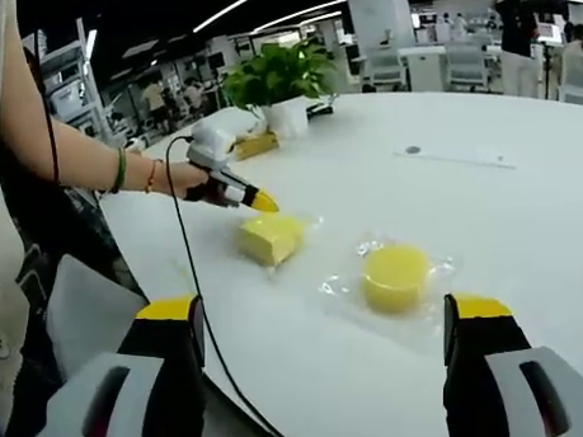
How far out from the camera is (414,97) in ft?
3.05

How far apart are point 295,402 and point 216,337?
140 mm

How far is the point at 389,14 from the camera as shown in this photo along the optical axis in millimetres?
3858

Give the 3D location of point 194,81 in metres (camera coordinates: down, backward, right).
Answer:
(-2.965, -5.200, -2.268)

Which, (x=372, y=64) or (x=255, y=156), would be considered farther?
(x=372, y=64)

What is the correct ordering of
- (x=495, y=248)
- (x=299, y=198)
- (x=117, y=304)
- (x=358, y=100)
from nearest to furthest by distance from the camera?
(x=495, y=248) < (x=117, y=304) < (x=299, y=198) < (x=358, y=100)

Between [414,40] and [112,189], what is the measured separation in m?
5.96

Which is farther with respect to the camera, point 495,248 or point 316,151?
point 316,151

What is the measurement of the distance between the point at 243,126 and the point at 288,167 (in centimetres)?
64.8

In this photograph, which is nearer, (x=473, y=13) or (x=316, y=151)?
(x=316, y=151)

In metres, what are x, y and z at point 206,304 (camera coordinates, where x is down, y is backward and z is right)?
(0.131, -0.377, -0.129)

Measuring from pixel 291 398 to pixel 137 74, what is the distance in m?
6.40

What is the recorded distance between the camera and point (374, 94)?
3.626 ft

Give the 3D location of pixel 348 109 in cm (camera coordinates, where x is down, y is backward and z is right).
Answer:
(-43.2, -99.0, 22.4)

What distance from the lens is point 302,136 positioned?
852 millimetres

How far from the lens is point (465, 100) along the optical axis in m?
0.76

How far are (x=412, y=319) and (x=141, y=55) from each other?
651.0 centimetres

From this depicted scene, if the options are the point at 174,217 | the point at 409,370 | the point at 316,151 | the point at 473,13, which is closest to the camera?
the point at 409,370

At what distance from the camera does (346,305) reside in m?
0.31

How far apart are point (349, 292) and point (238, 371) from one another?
169 mm

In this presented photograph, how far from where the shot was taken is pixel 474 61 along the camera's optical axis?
82.70 inches

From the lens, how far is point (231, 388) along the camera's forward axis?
25.7 cm

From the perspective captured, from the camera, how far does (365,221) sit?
42.3 cm
